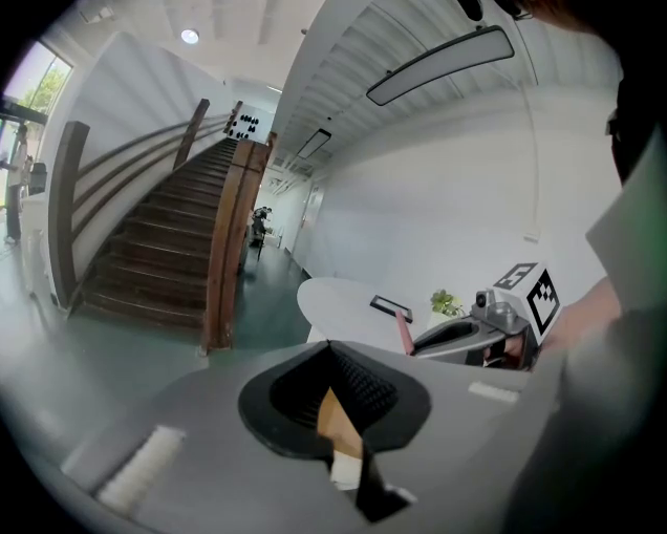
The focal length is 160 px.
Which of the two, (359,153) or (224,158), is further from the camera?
(224,158)

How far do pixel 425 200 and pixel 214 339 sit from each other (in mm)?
1914

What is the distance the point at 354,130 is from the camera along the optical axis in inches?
77.88

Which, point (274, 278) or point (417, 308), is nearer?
point (417, 308)

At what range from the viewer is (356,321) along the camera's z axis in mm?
408

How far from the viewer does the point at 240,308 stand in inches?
56.83

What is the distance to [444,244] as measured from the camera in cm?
101.0

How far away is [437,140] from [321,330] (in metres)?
1.78

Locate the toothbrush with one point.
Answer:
(403,333)

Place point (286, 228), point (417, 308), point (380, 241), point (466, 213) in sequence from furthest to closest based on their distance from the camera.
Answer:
point (286, 228) → point (380, 241) → point (466, 213) → point (417, 308)

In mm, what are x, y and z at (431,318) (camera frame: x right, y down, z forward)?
(335, 176, 479)

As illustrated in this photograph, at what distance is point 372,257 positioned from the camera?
1.62 meters

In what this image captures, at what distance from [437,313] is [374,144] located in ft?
7.59

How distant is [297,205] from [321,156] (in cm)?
167.1

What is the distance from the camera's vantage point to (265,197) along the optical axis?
4.87 meters

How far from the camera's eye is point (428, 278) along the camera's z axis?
1.08 metres

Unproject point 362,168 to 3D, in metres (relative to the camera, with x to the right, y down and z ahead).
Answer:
(0.410, -1.397, 2.010)

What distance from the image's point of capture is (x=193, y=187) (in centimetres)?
152.4
